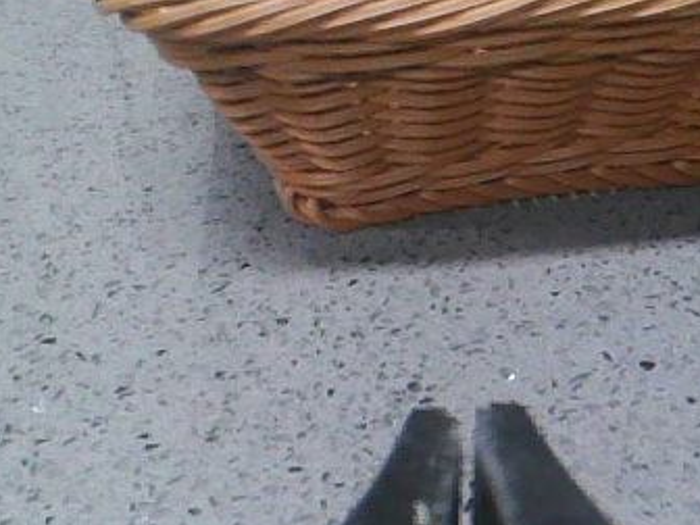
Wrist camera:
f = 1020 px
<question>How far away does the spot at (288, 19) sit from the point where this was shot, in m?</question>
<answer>0.179 meters</answer>
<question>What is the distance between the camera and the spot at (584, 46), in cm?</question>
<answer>19.1 centimeters</answer>
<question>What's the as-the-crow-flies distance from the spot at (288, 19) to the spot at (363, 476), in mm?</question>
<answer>80 millimeters</answer>
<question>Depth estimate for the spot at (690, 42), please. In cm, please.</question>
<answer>19.1 centimeters</answer>
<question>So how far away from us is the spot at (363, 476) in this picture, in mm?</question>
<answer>179 millimeters</answer>
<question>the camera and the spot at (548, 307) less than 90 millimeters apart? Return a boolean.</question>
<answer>false</answer>
